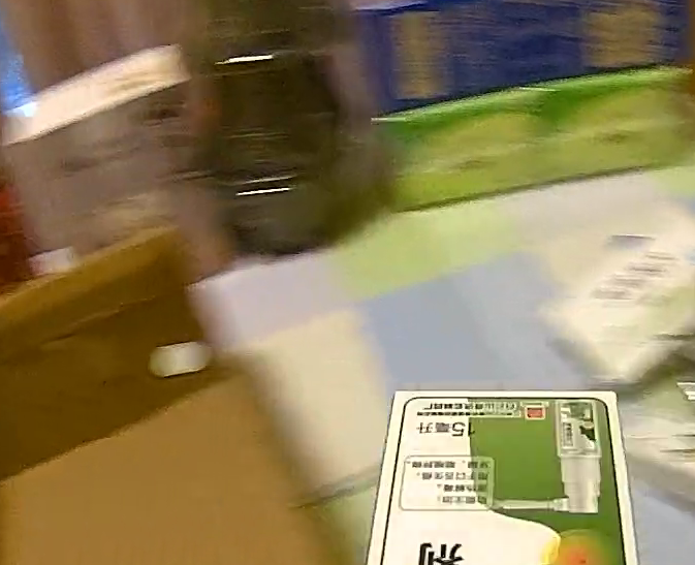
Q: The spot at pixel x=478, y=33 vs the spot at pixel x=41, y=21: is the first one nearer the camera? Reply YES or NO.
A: YES
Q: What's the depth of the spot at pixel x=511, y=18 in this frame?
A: 59.3 centimetres
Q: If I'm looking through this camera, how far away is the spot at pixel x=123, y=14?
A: 144.8 centimetres
